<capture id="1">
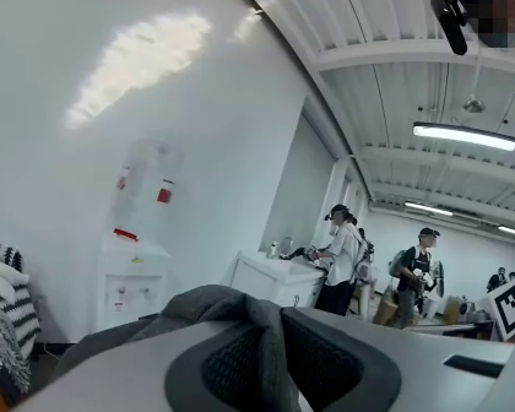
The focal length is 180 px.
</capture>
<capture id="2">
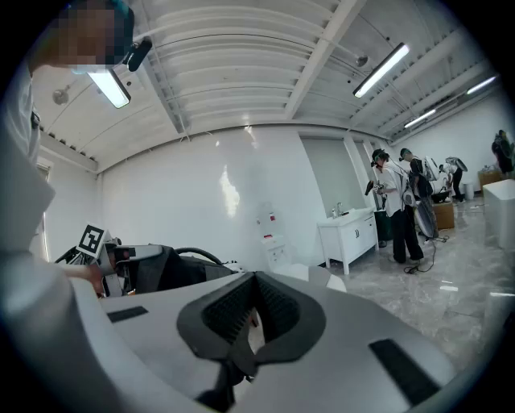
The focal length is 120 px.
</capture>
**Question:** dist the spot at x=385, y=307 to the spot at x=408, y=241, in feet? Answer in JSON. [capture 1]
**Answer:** {"result_ft": 7.1}

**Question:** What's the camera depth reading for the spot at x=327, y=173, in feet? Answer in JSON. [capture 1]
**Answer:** {"result_ft": 9.6}

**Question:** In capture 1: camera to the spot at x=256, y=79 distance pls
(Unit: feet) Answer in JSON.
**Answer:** {"result_ft": 4.4}

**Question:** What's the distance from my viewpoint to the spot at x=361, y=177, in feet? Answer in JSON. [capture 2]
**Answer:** {"result_ft": 8.0}

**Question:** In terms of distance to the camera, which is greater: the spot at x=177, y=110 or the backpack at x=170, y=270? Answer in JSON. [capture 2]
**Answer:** {"result": "spot at x=177, y=110"}

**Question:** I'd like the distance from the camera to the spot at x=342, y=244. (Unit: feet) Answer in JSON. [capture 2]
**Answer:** {"result_ft": 4.8}

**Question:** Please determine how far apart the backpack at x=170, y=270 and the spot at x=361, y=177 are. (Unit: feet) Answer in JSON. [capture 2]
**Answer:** {"result_ft": 12.1}

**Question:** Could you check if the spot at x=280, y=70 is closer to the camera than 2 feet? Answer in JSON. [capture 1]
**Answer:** {"result": false}

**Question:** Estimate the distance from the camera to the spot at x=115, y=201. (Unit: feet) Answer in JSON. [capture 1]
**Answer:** {"result_ft": 2.2}

